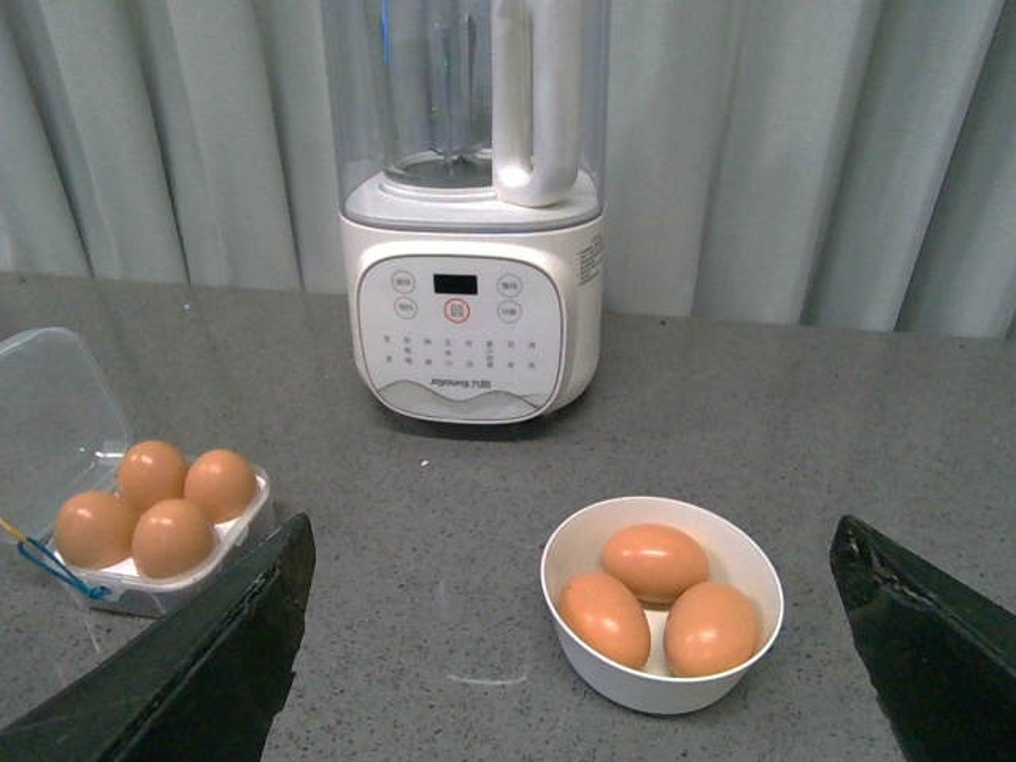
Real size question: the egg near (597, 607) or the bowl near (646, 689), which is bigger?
bowl
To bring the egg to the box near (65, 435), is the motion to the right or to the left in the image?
left
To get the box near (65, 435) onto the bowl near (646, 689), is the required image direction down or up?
down
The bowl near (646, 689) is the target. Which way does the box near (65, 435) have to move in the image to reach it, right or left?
right
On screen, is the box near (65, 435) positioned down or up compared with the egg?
up
